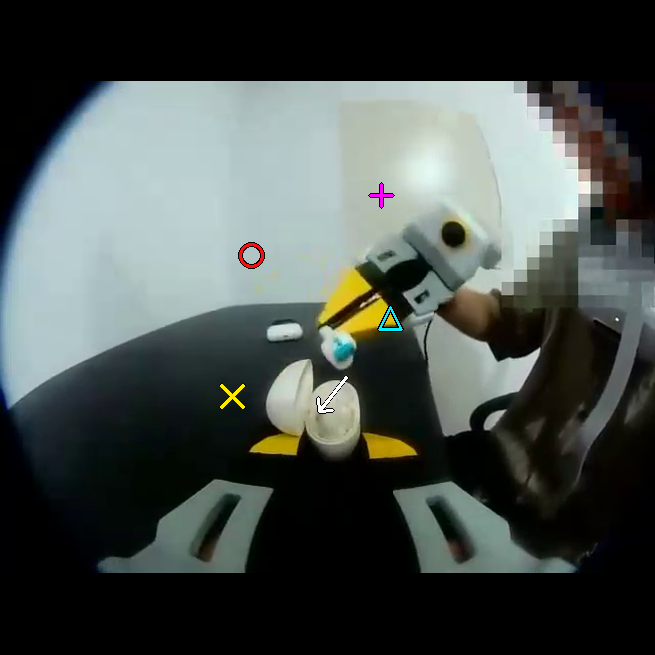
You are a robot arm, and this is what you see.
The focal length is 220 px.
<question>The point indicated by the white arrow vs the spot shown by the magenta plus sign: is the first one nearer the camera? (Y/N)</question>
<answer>Y</answer>
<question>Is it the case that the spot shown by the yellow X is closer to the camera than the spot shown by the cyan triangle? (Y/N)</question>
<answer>N</answer>
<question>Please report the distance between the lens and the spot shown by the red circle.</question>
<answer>Its depth is about 79.6 cm.</answer>
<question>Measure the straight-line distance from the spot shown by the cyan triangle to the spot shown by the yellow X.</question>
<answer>roughly 15.6 cm</answer>
